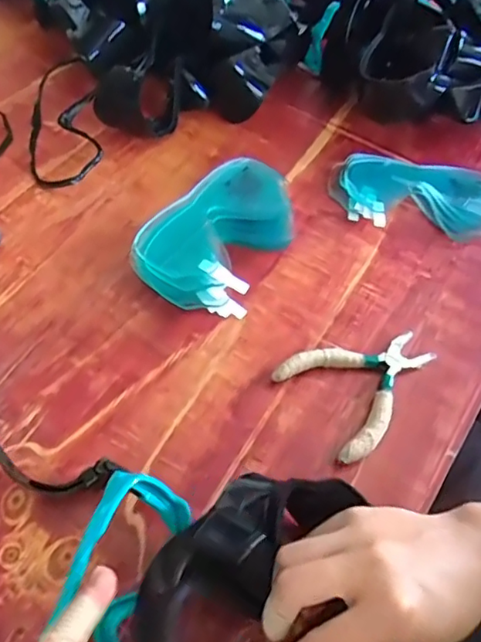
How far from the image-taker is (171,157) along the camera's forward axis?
1.919 ft

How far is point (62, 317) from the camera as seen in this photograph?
0.47 m

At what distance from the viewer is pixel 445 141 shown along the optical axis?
63.3 cm

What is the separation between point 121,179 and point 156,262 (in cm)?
15.3

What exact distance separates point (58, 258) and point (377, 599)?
14.79 inches

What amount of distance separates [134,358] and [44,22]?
487 mm

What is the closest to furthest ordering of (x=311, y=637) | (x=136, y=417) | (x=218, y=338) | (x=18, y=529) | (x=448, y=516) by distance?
(x=311, y=637), (x=448, y=516), (x=18, y=529), (x=136, y=417), (x=218, y=338)

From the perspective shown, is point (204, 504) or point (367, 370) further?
point (367, 370)

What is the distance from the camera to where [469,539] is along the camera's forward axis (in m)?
0.33

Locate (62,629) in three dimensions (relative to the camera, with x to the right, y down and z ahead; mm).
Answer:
(-84, 145, 258)

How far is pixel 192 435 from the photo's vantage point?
424 millimetres

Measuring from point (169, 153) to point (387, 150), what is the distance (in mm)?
244

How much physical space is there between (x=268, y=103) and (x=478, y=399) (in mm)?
402

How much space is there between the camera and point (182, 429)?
42.6 centimetres

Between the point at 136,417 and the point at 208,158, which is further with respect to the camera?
the point at 208,158

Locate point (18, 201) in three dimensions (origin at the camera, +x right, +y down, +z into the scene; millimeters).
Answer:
(-225, -121, 537)

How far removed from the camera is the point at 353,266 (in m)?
0.53

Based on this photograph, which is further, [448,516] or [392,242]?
[392,242]

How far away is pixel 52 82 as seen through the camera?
24.87 inches

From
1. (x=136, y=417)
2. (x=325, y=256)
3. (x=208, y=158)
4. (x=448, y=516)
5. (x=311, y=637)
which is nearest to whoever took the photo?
(x=311, y=637)

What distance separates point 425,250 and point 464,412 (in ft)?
0.55

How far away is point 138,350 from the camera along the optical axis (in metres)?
0.46

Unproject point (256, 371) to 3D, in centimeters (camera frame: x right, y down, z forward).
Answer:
(1.3, 4.1, 45.8)
